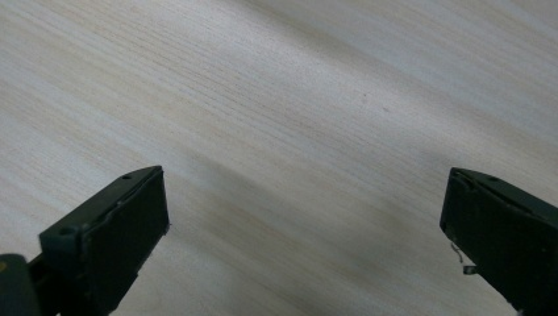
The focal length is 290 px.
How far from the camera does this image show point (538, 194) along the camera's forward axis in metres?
0.113

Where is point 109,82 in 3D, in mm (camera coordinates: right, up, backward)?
(-73, 33, -123)

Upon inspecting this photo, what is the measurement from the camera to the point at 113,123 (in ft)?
0.397

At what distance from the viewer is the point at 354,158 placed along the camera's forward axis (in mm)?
116

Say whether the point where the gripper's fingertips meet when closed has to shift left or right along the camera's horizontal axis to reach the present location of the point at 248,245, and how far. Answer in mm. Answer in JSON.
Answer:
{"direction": "left", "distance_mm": 21}

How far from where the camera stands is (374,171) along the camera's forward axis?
0.379 ft

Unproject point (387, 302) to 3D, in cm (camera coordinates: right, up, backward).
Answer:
(4.2, -5.6, -11.0)

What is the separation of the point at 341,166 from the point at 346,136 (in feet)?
0.042

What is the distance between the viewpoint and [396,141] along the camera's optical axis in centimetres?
11.7

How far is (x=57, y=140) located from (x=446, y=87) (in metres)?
0.166

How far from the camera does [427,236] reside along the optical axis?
0.112 metres

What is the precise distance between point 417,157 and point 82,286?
115 mm

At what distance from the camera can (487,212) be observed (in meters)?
0.072

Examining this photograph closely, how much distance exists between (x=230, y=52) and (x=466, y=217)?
0.105 meters

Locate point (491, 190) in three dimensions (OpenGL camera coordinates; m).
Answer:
(0.054, -0.008, -0.071)

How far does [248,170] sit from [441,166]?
3.08 inches

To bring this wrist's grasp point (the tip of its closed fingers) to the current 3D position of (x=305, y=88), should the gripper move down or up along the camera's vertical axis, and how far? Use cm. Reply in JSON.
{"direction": "up", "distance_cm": 3.5}

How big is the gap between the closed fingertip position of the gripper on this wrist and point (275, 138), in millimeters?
18

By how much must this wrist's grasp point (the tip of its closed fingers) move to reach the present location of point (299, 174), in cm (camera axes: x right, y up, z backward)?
(0.0, 0.0, -0.4)

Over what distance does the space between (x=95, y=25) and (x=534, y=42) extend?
189 millimetres

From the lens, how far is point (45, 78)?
0.124 m

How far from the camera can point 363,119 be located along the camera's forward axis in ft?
0.387
